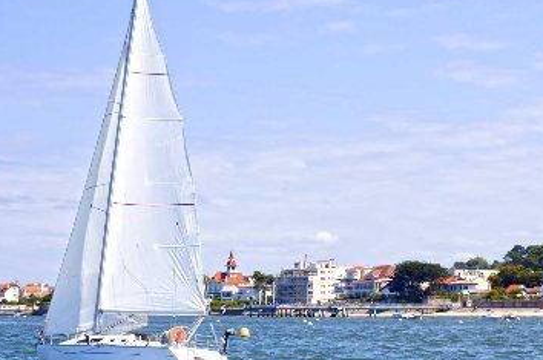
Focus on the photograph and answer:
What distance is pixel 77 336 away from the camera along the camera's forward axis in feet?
153

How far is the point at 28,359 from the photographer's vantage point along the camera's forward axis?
2680 inches

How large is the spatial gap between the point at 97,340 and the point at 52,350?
191 centimetres

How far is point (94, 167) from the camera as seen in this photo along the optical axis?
1881 inches

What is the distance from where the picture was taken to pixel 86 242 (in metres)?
47.1

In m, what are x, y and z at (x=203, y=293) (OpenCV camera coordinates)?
(-2.63, 4.37, 45.75)

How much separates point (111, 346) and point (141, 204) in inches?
232

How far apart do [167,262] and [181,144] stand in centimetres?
458

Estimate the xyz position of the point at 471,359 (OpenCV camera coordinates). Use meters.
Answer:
(11.56, 10.37, 69.12)

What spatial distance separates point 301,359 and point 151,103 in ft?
88.8

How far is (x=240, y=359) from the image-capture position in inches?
2666

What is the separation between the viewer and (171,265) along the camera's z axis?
45.7 meters

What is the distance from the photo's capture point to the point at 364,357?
7031 centimetres

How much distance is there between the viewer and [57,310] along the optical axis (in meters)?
47.0

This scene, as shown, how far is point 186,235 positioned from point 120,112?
5501mm

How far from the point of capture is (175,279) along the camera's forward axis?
4569cm

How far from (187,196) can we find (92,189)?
429cm

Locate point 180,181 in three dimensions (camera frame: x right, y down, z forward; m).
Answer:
(-3.54, 0.06, 46.10)
